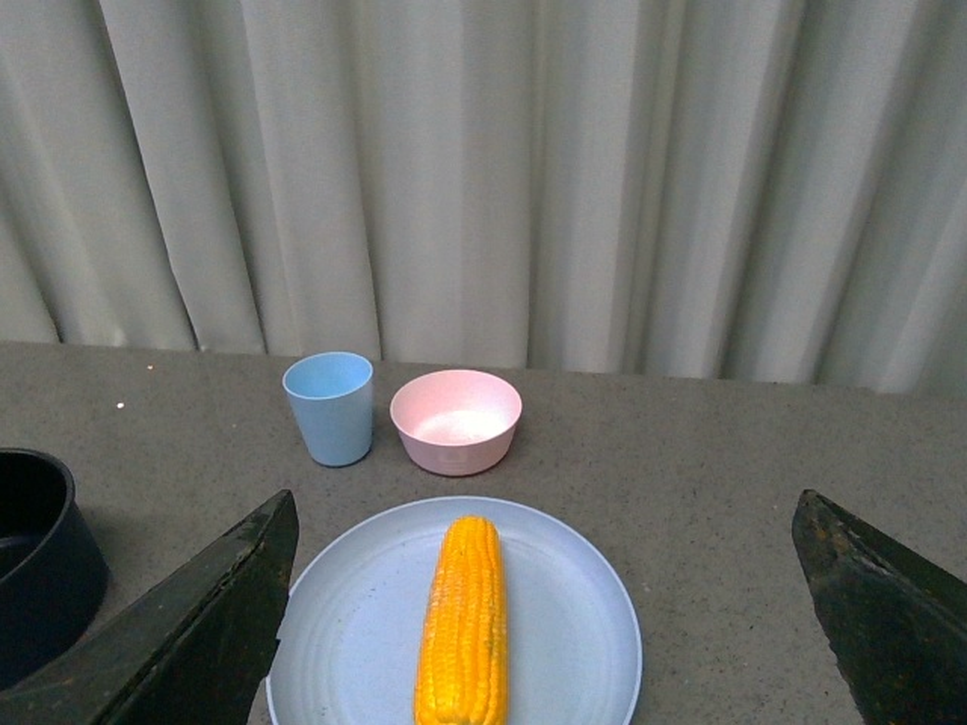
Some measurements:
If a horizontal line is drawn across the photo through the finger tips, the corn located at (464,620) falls below it.
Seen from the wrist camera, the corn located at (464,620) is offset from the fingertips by 0.020 metres to the left.
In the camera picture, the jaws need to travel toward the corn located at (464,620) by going down.
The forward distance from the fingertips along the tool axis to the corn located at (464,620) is 0.152 metres.
